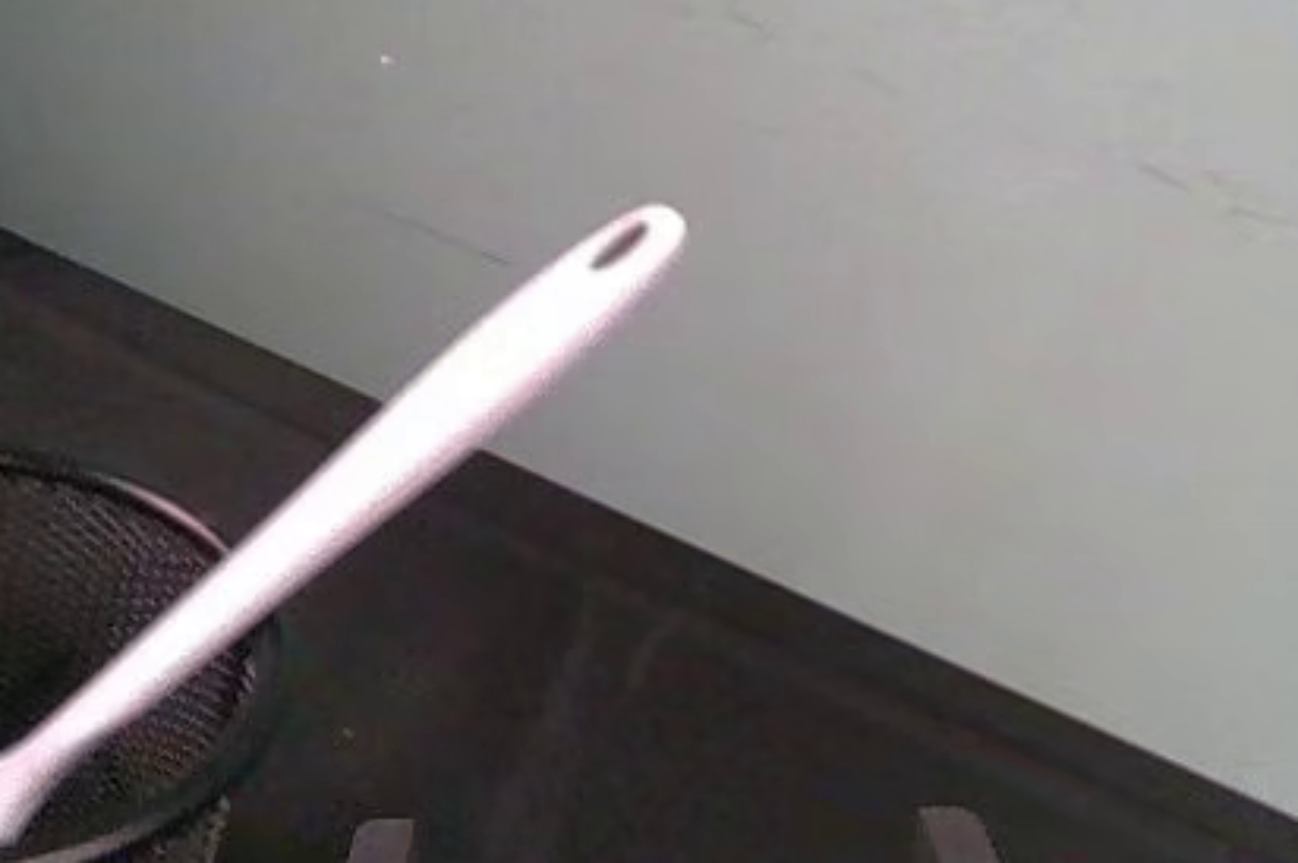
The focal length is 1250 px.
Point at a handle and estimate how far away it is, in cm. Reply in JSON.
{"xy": [515, 351], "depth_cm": 18.4}
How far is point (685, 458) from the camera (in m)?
0.77
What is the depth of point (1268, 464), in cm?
67.1
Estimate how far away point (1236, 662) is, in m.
0.72
